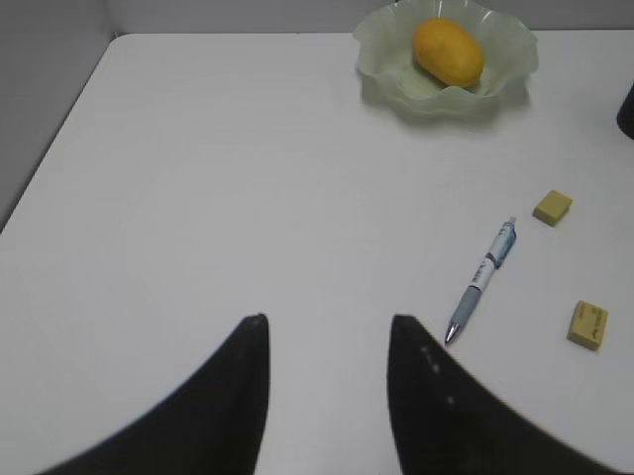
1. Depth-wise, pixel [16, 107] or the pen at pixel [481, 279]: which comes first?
The pen at pixel [481, 279].
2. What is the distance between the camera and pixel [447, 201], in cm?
48 cm.
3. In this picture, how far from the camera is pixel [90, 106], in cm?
59 cm.
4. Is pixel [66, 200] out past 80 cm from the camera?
No.
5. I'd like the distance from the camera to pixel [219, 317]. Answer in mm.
398 mm.
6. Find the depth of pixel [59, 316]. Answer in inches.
16 in.
